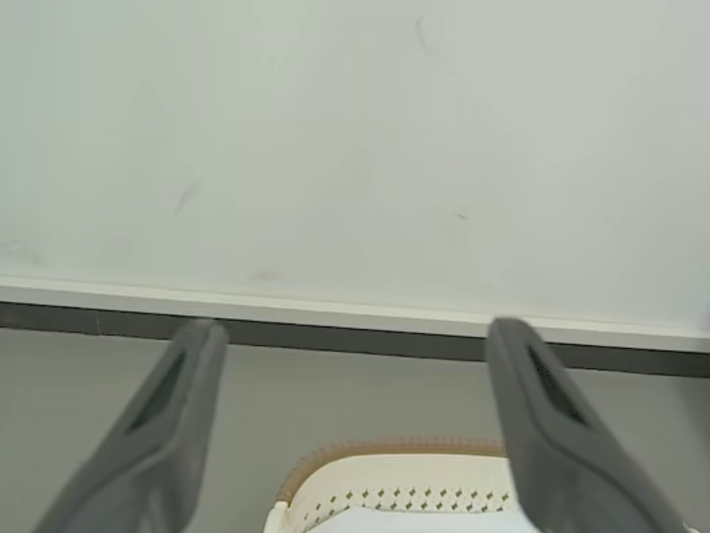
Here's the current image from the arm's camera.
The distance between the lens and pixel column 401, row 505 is 20.7 in.
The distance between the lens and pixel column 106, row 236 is 27.0 in.
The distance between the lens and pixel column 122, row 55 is 22.7 in.
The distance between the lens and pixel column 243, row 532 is 23.0 in.
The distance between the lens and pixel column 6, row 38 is 22.2 in.
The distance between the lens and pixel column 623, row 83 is 23.9 in.
